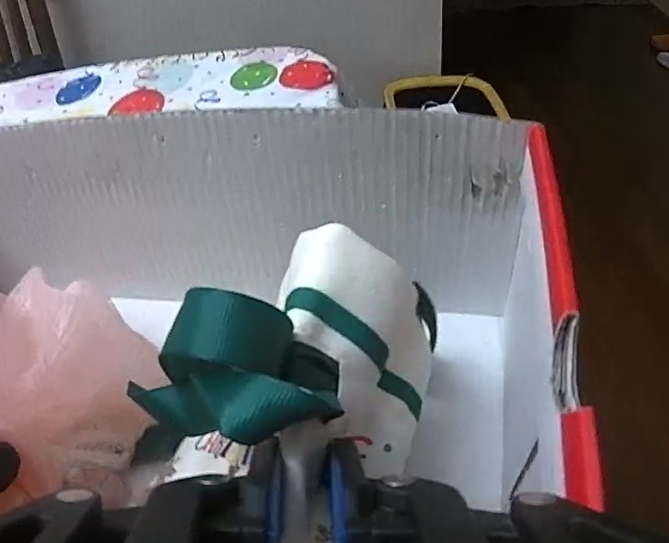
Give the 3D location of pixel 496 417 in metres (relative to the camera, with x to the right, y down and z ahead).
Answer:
(0.066, 0.059, 0.250)

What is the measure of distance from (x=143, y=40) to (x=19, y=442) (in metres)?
1.124

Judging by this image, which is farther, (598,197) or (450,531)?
(598,197)

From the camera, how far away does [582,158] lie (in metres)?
1.527

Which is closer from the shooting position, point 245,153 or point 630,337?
point 245,153

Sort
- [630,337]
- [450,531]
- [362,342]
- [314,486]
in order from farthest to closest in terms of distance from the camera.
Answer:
[630,337] > [362,342] > [314,486] > [450,531]

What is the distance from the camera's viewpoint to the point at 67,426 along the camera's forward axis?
196mm

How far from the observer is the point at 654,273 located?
1.253 metres

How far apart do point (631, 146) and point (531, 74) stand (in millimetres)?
414

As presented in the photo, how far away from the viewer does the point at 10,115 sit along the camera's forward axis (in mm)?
446

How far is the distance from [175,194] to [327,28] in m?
1.037

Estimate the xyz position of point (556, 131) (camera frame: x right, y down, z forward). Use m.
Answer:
(0.592, -0.377, 1.606)

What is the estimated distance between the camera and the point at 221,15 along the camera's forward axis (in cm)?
113.9

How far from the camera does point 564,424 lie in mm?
139

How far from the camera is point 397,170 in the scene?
23.5 centimetres

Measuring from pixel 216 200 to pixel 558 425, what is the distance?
0.542ft

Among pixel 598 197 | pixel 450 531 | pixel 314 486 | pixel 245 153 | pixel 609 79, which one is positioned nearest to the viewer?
pixel 450 531

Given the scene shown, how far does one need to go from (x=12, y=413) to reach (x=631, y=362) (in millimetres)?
1149

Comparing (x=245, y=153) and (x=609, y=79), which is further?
(x=609, y=79)

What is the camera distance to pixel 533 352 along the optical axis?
0.191 metres

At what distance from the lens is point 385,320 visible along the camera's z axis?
0.489 feet

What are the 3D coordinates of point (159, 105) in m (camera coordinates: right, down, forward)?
(-0.123, -0.119, 0.431)

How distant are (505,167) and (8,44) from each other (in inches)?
44.49
